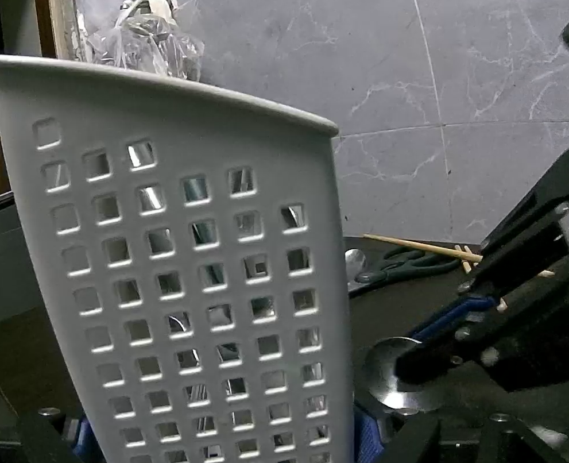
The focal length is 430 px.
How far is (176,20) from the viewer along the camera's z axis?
0.741m

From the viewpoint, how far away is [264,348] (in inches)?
3.58

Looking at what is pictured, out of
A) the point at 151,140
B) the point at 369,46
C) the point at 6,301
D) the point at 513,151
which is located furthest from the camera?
the point at 6,301

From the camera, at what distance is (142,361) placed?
0.085 m

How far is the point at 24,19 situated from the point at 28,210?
170.4 centimetres

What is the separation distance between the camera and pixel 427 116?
50.6cm

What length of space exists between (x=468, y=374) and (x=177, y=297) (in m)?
0.211

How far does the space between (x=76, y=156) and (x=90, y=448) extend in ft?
0.216

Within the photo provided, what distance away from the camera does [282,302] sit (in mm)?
88

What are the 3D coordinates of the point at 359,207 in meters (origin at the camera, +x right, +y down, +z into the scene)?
(0.106, -0.034, 0.609)

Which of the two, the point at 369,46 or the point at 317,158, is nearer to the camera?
the point at 317,158

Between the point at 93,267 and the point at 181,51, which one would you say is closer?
the point at 93,267

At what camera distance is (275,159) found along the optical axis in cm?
8.2

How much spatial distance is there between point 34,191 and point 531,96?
19.36 inches

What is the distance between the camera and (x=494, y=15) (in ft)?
1.331

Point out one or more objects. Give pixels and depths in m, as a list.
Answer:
- grey plastic utensil holder (189, 249): 0.082 m

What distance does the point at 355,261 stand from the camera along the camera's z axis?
1.399ft

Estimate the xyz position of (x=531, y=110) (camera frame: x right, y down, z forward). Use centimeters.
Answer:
(28.0, -14.1, 41.6)
